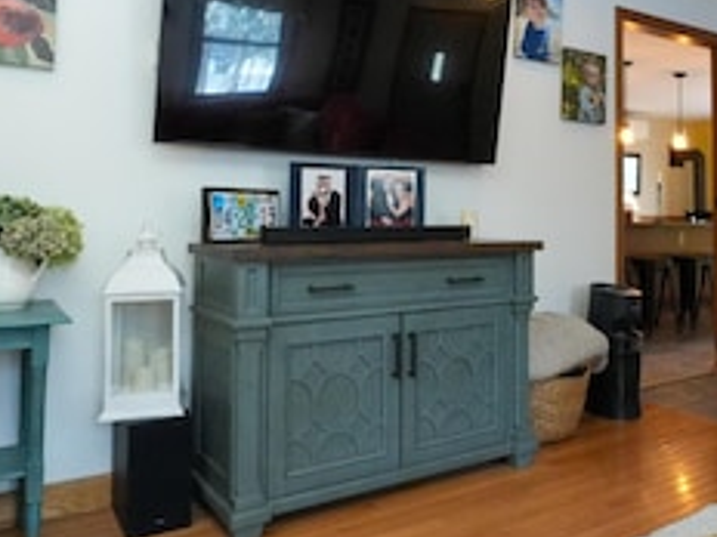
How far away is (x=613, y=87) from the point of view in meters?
3.61

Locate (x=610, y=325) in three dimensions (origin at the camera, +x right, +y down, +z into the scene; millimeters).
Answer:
(1297, 263, 3388)

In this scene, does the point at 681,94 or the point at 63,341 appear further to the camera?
the point at 681,94

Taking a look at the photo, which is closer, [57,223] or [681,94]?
[57,223]

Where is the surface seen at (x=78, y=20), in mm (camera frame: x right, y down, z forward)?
(-926, -880, 2454)

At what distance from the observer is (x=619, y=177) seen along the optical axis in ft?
12.2

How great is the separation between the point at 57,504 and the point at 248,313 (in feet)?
3.12

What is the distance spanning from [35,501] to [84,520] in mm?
413

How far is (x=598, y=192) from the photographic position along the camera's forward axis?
3.66m

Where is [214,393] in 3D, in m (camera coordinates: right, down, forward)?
(-0.43, 0.38, 2.47)

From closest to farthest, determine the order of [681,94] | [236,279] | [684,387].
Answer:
[236,279] → [684,387] → [681,94]

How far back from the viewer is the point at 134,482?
236 cm

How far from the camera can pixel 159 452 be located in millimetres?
2376

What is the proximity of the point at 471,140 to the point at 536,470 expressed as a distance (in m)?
1.41

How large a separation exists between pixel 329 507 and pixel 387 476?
221 mm

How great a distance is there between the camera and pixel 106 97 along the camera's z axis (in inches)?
99.5

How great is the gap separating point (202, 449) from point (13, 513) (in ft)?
1.90

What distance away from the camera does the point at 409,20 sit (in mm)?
2758

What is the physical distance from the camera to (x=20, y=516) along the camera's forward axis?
8.27 feet

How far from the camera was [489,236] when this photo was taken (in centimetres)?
334

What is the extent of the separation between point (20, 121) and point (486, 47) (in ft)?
6.01

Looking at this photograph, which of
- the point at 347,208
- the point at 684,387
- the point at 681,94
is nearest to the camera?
the point at 347,208

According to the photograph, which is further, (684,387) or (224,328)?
(684,387)
